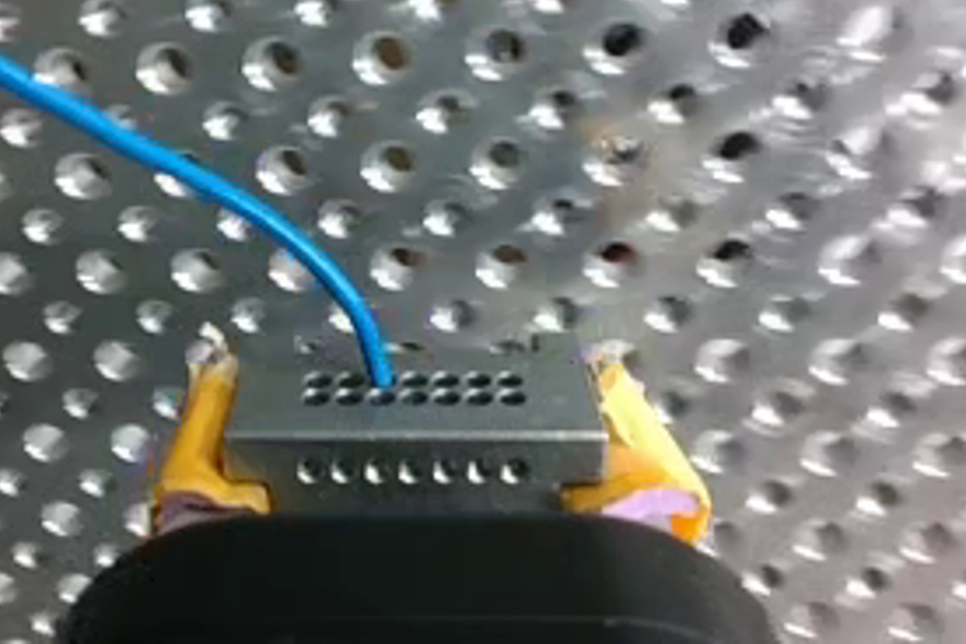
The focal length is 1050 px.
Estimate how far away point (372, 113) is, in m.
0.19
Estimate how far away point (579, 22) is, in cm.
17.7
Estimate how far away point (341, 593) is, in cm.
7.8
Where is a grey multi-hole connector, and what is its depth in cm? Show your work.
Location: (467, 442)
Opposite edges: (228, 431), (599, 424)
Apparent size = sqrt((599 - 228)**2 + (431 - 424)**2) = 371 px
Actual size ~ 4.0 cm
Distance from the camera = focal length * actual size / apparent size = 1050 * 4.0 / 371 = 11.3 cm
